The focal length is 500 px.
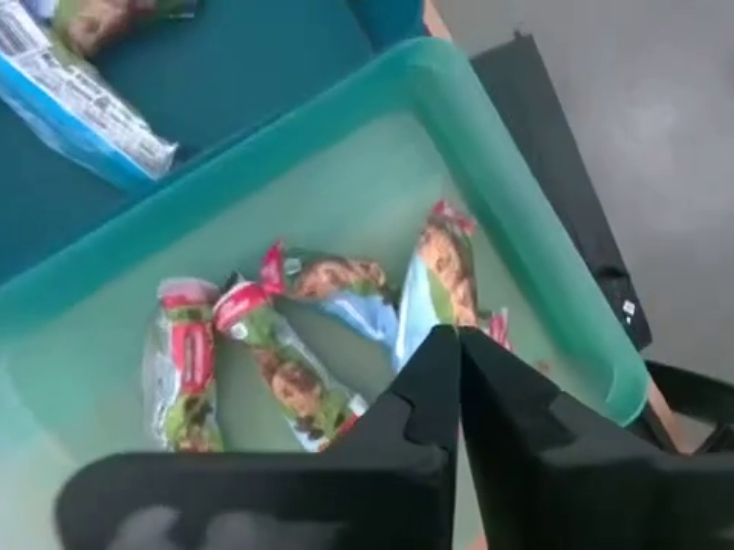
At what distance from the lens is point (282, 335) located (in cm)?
23.1

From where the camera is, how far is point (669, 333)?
1.241 m

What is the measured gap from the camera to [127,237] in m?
0.211

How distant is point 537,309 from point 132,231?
198 mm

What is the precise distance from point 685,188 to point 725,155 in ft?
0.491

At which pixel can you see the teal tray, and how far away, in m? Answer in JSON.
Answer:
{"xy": [526, 182], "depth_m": 0.204}

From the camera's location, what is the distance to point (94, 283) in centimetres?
23.8

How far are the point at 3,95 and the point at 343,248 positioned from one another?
0.152 meters

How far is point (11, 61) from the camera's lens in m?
0.199

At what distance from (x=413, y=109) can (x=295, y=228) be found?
0.086 m

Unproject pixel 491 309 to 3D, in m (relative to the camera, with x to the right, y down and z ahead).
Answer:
(0.067, 0.018, 0.265)

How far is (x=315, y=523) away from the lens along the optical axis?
3.6 centimetres

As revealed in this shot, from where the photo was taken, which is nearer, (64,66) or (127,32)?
(64,66)

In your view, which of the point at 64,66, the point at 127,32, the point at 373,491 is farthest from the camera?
the point at 127,32

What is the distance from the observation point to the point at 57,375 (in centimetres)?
24.4

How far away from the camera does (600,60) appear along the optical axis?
1184mm

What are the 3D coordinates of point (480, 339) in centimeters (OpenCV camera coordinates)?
(2.2, 1.2, 9.4)

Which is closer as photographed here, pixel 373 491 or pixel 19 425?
pixel 373 491
